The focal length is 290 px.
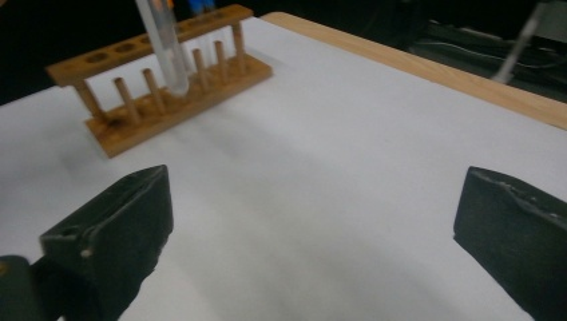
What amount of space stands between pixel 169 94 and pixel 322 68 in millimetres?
222

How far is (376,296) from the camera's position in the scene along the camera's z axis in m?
0.209

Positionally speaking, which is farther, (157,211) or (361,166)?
(361,166)

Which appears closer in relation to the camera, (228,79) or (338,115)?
(338,115)

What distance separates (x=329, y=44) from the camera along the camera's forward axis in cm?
49.1

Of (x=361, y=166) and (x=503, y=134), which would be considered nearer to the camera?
(x=361, y=166)

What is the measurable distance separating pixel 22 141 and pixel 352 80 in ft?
1.374

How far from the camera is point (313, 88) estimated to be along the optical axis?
1.307 feet

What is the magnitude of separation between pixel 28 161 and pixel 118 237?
0.349 m

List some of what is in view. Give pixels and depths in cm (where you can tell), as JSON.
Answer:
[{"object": "held tube", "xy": [165, 46]}, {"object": "wooden rack", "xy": [133, 133], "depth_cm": 32.2}]

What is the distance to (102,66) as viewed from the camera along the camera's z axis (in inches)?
11.41

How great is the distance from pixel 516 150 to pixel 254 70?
0.328 m

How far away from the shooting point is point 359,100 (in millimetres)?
375

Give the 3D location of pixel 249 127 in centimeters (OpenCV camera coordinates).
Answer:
(-4.0, -3.8, 34.5)

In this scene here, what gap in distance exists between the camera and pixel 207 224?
10.04 inches

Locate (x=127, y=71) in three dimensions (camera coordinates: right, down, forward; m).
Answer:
(-0.236, -0.135, 0.440)

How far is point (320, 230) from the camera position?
0.813ft

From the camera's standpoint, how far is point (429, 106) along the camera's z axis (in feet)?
1.191
